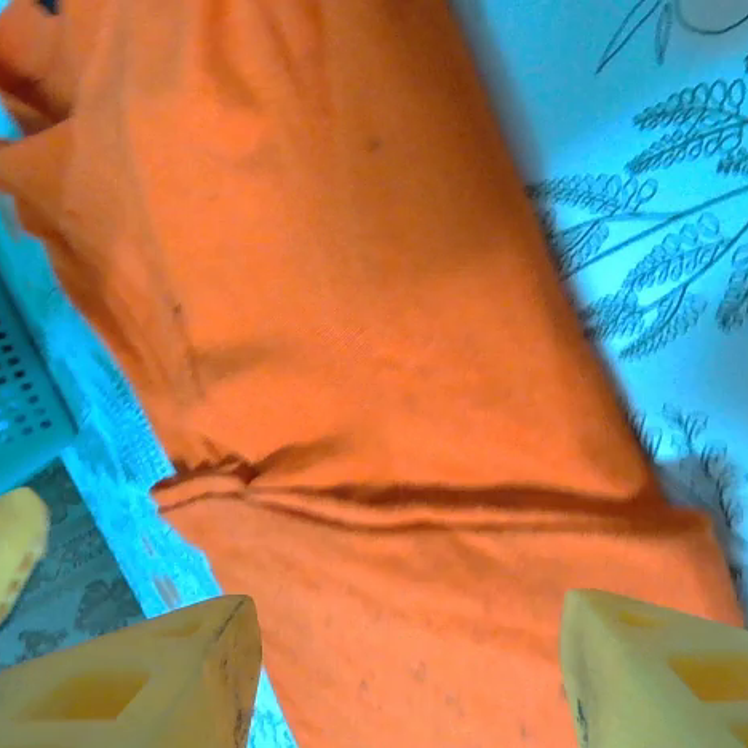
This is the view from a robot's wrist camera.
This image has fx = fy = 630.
Looking at the wrist feed, should the fingers be moved up or down to point at the orange cloth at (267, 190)?

Up.

From the fingertips, how far forward (along the gripper axis) is the orange cloth? (Unit: millimetres)

88 mm.

How far left/right must the TCP travel to sit in line with the orange cloth? (Unit: millimetres)

Left by 33 mm.

